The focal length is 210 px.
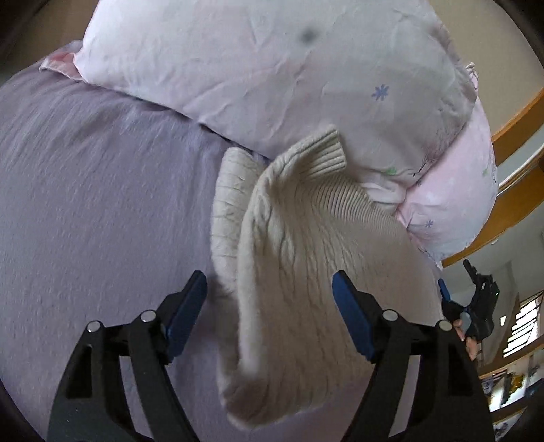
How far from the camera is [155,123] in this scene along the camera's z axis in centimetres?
14.5

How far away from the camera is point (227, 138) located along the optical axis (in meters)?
0.185

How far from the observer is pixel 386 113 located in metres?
0.164

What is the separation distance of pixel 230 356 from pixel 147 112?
0.649 feet

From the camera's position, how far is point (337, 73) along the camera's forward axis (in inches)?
5.16

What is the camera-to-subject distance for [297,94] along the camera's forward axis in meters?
0.144

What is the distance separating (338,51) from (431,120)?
16.2 cm

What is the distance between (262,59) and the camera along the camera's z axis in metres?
0.119

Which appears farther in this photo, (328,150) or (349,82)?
(328,150)

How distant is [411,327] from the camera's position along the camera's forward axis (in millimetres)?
64

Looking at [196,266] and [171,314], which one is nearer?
[171,314]

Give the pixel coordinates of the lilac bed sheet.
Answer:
(85, 190)

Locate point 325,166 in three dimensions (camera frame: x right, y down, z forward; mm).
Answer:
(55, -57, 196)

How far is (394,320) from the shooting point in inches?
2.69

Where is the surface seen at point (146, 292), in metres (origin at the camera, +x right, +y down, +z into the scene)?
(-0.063, 0.035, 0.090)

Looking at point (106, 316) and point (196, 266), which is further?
point (196, 266)

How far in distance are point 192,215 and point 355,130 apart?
0.166 m

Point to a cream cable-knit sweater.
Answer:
(299, 272)

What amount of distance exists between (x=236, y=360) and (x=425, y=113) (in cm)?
29.7
